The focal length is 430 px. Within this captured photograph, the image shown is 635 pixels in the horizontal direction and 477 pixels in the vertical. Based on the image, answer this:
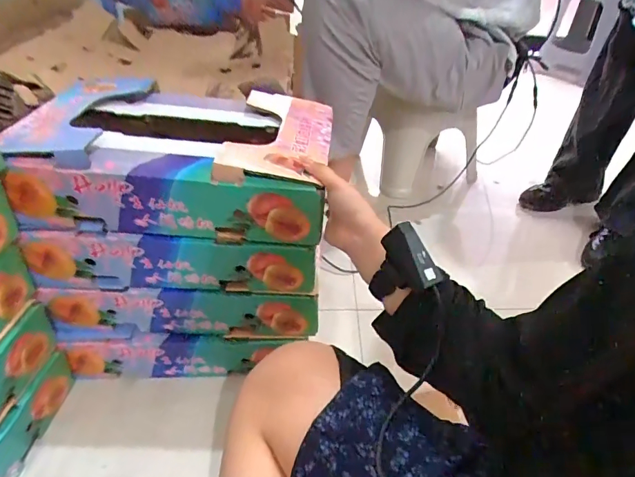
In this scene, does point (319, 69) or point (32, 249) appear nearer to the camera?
point (32, 249)

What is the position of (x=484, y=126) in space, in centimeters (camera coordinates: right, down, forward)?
(45.0, -30.2, 112.5)

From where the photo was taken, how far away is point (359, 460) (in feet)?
1.28

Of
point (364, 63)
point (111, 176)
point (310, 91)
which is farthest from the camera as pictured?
point (310, 91)

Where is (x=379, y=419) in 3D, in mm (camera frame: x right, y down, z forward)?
(62, 179, 421)

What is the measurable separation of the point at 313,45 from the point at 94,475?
73.1 cm

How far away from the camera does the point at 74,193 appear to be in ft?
1.76

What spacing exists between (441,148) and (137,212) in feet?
3.30

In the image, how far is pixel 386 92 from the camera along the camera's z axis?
1.00 meters

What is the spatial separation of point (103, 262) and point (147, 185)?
6.00 inches

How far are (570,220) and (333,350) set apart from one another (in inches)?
38.31

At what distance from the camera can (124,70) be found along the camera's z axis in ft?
3.48

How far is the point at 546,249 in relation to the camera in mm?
1132

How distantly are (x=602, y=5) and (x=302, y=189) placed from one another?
2.31 m

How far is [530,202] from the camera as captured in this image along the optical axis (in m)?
1.19

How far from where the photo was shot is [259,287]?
62.1 centimetres

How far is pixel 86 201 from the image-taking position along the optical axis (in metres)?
0.54

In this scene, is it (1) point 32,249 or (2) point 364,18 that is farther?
(2) point 364,18

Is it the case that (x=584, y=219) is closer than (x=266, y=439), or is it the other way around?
(x=266, y=439)

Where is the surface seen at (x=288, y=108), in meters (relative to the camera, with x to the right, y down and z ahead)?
(-0.042, -0.194, 0.652)

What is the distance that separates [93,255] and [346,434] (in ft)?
1.33

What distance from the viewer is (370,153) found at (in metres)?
1.28

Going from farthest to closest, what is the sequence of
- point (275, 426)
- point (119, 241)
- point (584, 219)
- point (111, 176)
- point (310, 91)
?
1. point (584, 219)
2. point (310, 91)
3. point (119, 241)
4. point (111, 176)
5. point (275, 426)
